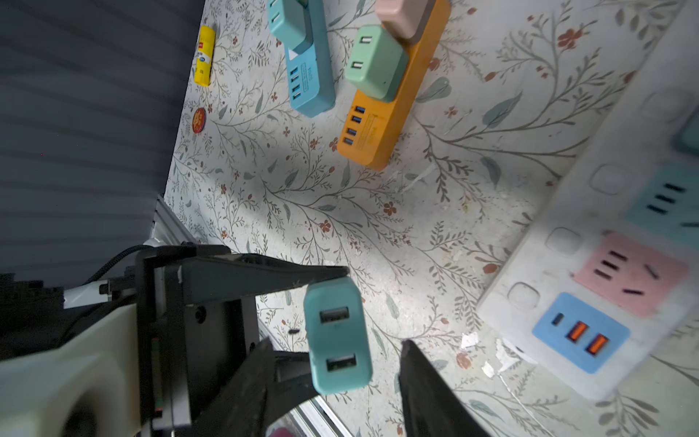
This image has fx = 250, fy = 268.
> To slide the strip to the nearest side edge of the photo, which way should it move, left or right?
Right
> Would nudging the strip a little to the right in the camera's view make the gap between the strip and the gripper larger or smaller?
Larger
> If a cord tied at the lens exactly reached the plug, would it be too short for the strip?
Yes
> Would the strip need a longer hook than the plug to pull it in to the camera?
Yes
